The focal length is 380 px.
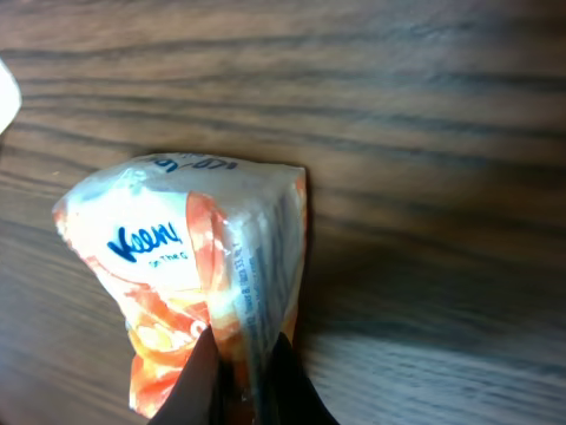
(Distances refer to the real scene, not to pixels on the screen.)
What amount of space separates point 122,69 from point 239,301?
6.0 cm

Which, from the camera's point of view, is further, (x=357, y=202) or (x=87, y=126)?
(x=87, y=126)

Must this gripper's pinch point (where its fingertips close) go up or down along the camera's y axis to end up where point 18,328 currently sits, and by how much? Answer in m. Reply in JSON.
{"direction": "down", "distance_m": 0.032}

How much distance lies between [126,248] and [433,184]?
0.210ft

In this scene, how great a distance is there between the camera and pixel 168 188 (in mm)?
75

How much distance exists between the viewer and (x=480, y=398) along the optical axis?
0.085 metres

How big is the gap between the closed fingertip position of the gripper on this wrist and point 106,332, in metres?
0.091

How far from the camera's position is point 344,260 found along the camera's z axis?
0.084 metres

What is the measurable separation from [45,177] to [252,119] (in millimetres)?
85

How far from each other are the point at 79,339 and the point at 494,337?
170mm

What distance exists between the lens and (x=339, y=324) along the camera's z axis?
0.305ft

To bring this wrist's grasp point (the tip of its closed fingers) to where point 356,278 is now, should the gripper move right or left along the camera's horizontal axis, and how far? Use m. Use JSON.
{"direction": "right", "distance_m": 0.023}

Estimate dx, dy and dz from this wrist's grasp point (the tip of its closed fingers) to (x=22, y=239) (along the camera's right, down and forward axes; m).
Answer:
(-0.101, -0.023, 0.056)

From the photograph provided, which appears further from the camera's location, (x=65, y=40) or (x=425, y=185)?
(x=65, y=40)

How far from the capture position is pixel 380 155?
0.227ft

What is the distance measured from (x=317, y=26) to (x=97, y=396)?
8.38 inches

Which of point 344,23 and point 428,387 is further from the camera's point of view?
point 428,387

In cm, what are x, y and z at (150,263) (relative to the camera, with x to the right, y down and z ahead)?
(-2.9, 1.1, 8.3)

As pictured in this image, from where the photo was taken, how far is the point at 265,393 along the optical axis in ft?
0.245

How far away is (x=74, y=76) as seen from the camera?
94 millimetres

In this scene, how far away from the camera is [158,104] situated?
0.086 meters

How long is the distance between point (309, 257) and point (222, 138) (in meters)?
0.033

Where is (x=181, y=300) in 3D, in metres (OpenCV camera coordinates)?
(-0.023, 0.020, 0.086)

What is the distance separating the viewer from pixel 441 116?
62 millimetres

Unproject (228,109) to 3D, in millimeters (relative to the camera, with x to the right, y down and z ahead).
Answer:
(-11, -21, 78)
